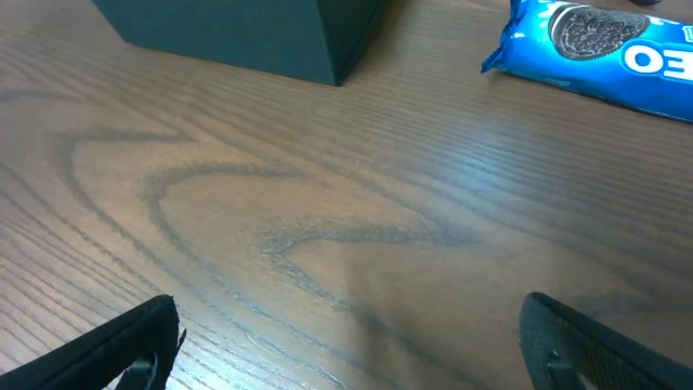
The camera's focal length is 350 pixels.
[request] Checking: how far is the spot at 429,222 from my camera right now? A rough figure will do. Tell me briefly.
[reply] Estimated at 191 millimetres.
[request] Give the depth of the spot at 631,328 relative to the camera. A rough figure will do. Tell me briefly.
[reply] 155 millimetres from the camera.
[request] Which is farther from the spot the photo was taken from, the spot at 622,283 or the spot at 296,177? Tell me briefly.
[reply] That would be the spot at 296,177.
[request] Determine whether the spot at 531,82 is positioned at a distance of less than 110 millimetres from the camera. Write 1 for yes and 0 for no.
[reply] 0
[request] Range to the spot at 298,95? A rough figure will do. Tell me briefly.
[reply] The camera is 248 millimetres from the spot at 298,95.
[request] I'd like the distance from the camera to the spot at 600,257. A rough figure will do. Tell me briefly.
[reply] The camera is 170 millimetres from the spot at 600,257.
